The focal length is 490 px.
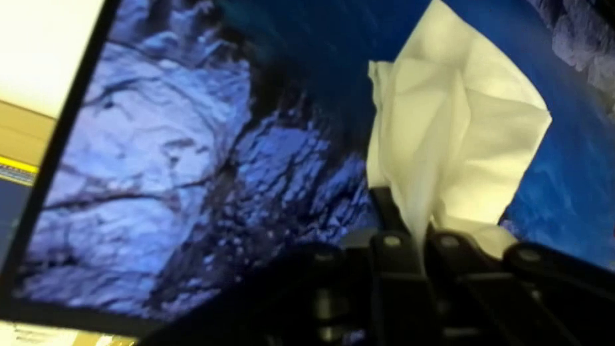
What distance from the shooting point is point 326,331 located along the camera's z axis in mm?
124

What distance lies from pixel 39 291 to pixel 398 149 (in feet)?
0.376

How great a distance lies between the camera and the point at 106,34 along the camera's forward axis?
139 millimetres

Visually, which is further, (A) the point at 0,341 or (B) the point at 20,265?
(A) the point at 0,341

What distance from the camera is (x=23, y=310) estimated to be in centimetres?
13.7

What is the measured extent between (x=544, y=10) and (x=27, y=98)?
31.4 cm

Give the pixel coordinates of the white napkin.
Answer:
[464,119]

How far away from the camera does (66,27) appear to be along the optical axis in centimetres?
27.5

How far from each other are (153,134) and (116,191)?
0.020 metres

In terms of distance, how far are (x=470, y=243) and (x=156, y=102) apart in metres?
0.100

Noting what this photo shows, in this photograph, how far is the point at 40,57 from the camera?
29.1 centimetres

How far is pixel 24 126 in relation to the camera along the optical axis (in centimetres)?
31.3

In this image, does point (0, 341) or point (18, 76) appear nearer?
point (18, 76)

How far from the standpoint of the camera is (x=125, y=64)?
0.469 ft

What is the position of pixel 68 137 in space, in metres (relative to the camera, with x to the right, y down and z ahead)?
(-0.067, -0.010, 0.137)

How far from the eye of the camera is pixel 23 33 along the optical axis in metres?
0.276

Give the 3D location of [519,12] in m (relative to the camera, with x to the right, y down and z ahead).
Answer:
(0.105, -0.080, 0.243)

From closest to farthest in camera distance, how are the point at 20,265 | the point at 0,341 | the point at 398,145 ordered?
the point at 20,265
the point at 398,145
the point at 0,341
